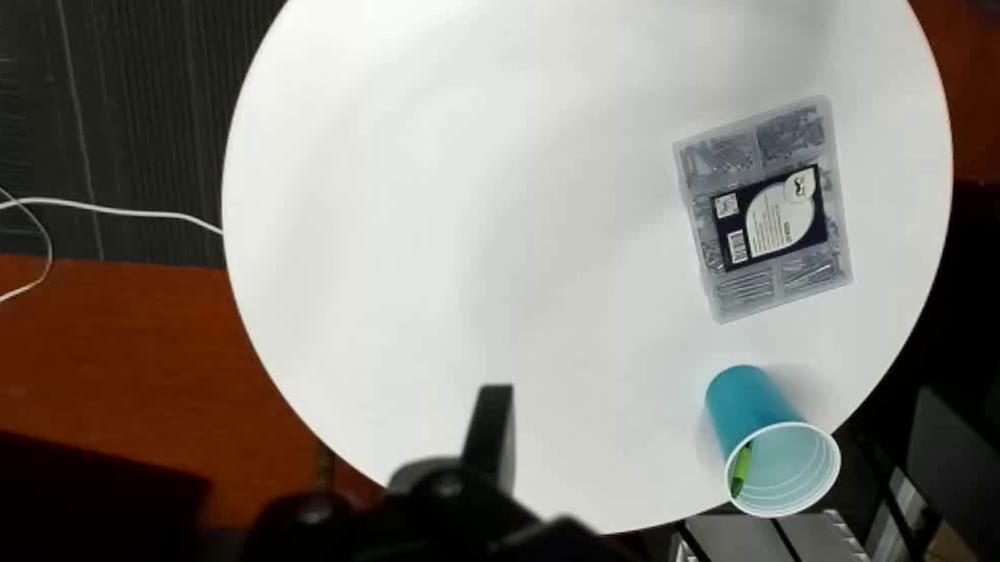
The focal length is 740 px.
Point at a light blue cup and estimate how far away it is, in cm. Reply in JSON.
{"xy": [792, 475], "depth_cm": 63.5}
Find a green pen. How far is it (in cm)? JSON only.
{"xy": [743, 455], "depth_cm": 61.8}
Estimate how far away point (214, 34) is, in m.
1.128
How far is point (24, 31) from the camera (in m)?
1.105
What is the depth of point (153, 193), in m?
1.237
